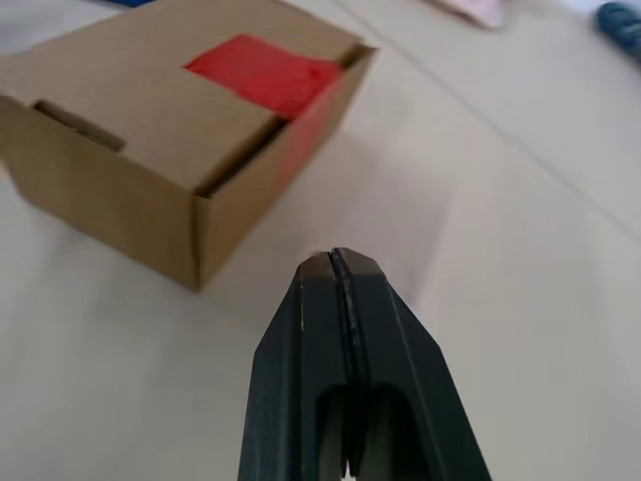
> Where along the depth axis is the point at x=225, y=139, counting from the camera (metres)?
I'd estimate 0.127 m.
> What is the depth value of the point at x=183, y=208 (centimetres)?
The point at x=183, y=208 sits about 11.6 cm away.
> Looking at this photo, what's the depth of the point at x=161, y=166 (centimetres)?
I'd say 11.2 cm.
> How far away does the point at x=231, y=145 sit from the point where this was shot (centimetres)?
12.6 cm, roughly.
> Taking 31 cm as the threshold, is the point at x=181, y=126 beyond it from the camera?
no
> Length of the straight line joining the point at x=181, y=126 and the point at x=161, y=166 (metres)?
That's roughly 0.021 m.
